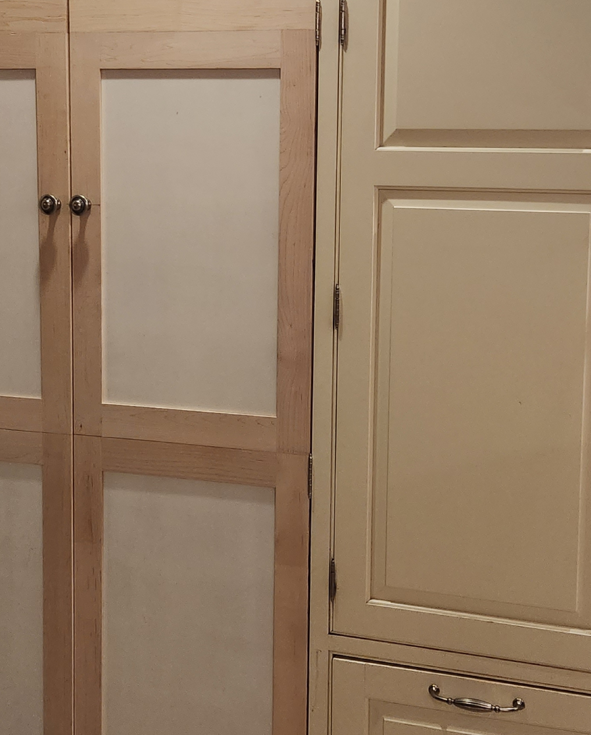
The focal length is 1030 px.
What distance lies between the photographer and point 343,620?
5.51 feet

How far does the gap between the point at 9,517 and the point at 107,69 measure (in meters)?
0.79

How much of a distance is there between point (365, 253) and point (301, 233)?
108mm

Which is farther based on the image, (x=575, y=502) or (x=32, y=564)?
(x=32, y=564)

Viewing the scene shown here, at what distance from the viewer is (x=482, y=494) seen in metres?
1.58

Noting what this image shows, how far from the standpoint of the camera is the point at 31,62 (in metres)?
1.70

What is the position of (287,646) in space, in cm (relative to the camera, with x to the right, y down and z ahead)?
(-1, 46, 170)

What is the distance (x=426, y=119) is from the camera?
60.2 inches

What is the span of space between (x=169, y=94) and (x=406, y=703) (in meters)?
1.05

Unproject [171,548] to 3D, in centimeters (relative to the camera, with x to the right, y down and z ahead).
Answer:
(-21, 31, 175)

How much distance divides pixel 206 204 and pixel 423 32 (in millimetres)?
433

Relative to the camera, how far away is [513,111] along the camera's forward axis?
1491 millimetres

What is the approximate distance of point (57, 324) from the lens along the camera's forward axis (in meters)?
1.75

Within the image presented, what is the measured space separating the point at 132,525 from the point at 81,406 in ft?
0.73

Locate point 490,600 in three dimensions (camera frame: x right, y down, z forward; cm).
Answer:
(30, 36, 160)

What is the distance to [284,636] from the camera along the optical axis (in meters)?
1.70

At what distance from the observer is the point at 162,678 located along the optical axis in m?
1.78

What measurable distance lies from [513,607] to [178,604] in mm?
565

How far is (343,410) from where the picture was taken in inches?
64.1
